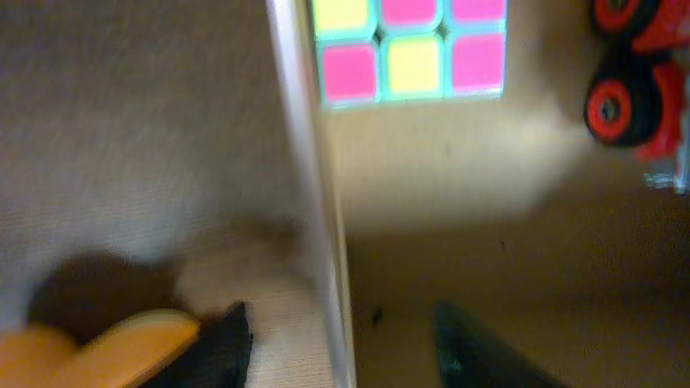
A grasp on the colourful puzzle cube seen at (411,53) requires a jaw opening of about 1.8 centimetres.
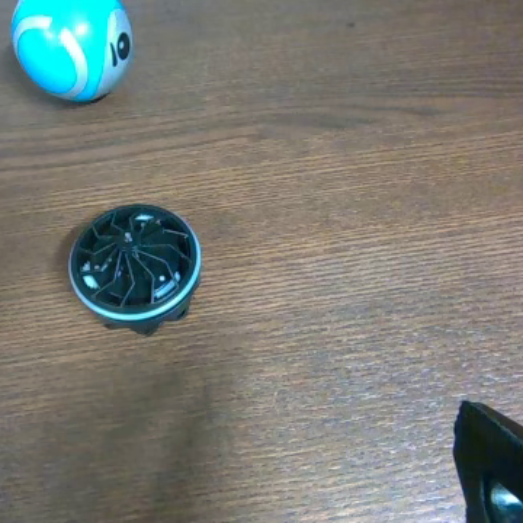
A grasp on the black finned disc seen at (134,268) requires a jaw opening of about 5.3 centimetres.
